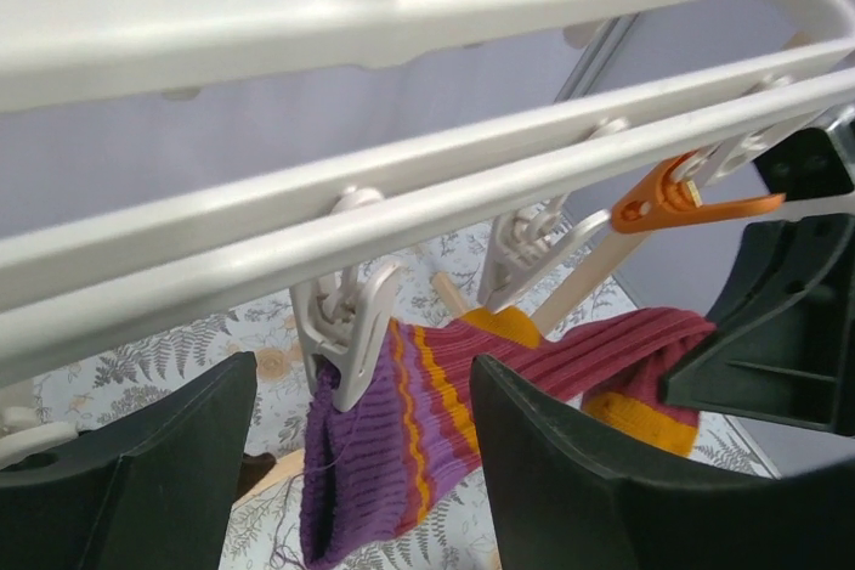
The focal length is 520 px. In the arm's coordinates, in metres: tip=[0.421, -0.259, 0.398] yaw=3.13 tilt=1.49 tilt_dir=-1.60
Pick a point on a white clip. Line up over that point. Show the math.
White clip: pixel (346, 328)
Going straight down, the gripper lands at: (364, 363)
Offset right in the picture ≈ -0.009 m
Offset up in the picture ≈ 0.000 m
Picture right, in the arm's axes = (cos(yaw), sin(yaw)) = (cos(3.13), sin(3.13)) = (-1.000, 0.012)
Picture up, in the arm's axes = (-sin(yaw), cos(yaw)) = (-0.012, -1.000)
Move = offset right * picture right + offset up * picture up = -0.009 * (-1.000, 0.012) + 0.000 * (-0.012, -1.000) = (0.009, 0.000) m
Goal = tip + move = (0.421, -0.259) + (0.009, 0.000) = (0.430, -0.259) m
Length of the move = sqrt(0.009^2 + 0.000^2) = 0.009 m
Lined up before moving (within 0.02 m)? 0.009 < 0.02, so yes
